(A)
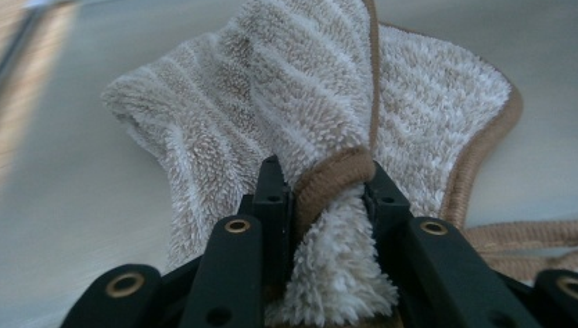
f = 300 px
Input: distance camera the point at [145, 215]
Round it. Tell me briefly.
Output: Approximately 0.13 meters.
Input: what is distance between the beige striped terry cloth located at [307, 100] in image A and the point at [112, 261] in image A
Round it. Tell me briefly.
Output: Around 0.10 meters, point to point.
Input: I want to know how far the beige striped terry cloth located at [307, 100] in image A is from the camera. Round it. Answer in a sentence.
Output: The depth is 0.09 meters.
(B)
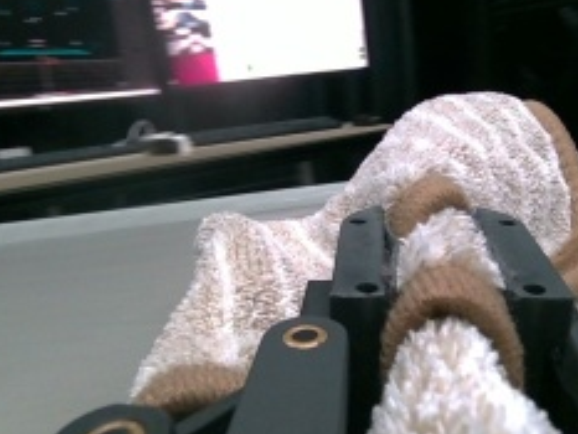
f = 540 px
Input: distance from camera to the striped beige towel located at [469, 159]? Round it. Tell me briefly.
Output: About 0.15 meters from the camera.
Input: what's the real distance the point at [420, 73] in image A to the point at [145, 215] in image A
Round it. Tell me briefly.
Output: Roughly 0.14 meters in a straight line.
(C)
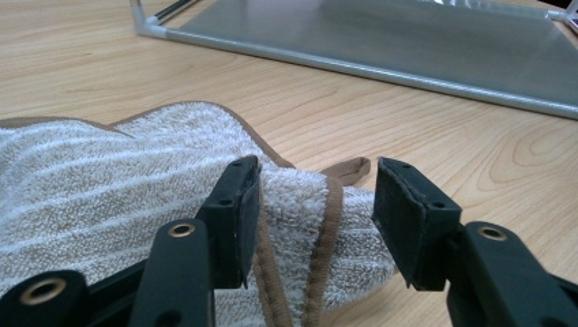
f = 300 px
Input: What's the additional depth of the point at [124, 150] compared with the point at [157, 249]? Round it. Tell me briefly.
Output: 0.06 meters more distance.
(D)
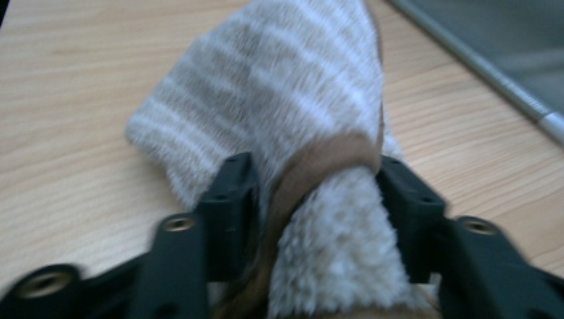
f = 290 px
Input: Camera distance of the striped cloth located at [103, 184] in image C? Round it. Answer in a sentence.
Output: That's 0.12 meters.
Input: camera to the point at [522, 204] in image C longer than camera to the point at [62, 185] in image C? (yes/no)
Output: yes
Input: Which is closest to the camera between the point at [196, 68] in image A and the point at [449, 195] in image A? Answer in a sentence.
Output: The point at [449, 195] in image A is closer to the camera.
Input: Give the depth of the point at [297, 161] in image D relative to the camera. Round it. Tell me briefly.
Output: Looks like 0.08 meters.
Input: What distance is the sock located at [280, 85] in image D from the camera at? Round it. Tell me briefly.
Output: 0.09 meters or so.
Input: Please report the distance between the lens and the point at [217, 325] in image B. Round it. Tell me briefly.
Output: Depth: 0.11 meters.
